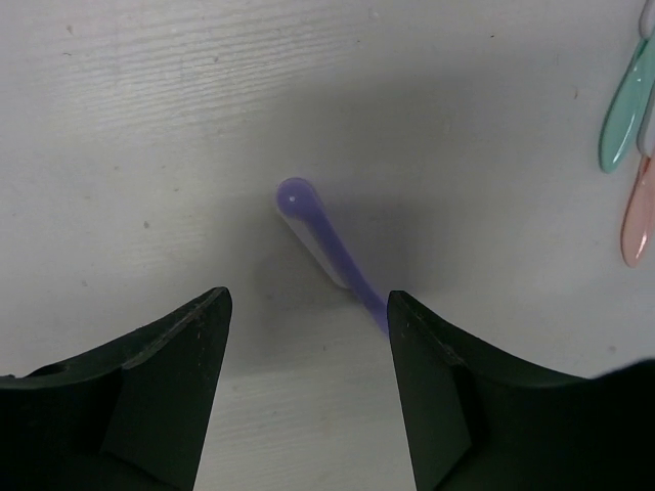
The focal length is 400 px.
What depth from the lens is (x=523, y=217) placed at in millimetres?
174

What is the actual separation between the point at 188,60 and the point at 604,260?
19.9cm

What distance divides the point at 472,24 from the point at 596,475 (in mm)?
152

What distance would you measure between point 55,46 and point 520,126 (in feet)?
0.58

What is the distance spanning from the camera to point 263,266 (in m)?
0.17

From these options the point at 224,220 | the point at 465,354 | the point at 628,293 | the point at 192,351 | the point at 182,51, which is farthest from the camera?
the point at 628,293

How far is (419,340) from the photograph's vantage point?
10.2 cm

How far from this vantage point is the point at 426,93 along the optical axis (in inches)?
6.04

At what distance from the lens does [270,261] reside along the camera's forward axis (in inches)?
6.80

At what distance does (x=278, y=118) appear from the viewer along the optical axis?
0.15 metres

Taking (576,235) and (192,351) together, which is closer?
(192,351)

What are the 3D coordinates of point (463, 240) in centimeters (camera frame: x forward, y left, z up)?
(17.6, -6.2, 0.5)

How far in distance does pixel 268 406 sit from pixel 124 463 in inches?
5.20

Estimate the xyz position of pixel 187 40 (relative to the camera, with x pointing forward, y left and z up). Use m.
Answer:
(0.141, 0.048, 0.076)

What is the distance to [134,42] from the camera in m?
0.14

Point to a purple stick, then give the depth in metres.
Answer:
(333, 257), 0.173 metres

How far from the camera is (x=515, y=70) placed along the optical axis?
0.15 meters

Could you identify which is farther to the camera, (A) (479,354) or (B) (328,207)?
(B) (328,207)
